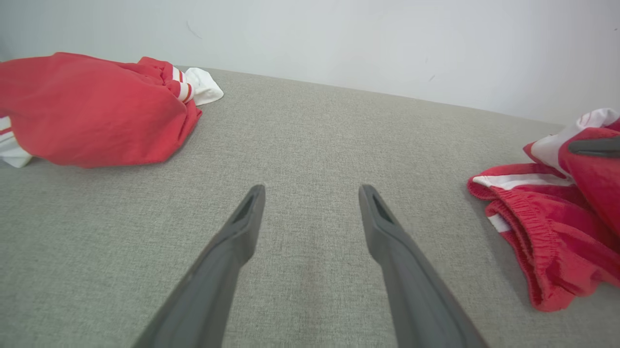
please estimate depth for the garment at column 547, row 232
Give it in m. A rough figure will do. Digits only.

0.16

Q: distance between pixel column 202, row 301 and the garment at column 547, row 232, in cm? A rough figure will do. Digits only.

23

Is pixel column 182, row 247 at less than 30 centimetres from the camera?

Yes.

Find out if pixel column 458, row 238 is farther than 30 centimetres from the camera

No.

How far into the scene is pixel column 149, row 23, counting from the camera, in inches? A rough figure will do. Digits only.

19

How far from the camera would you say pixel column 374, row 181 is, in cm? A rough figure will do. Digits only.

22

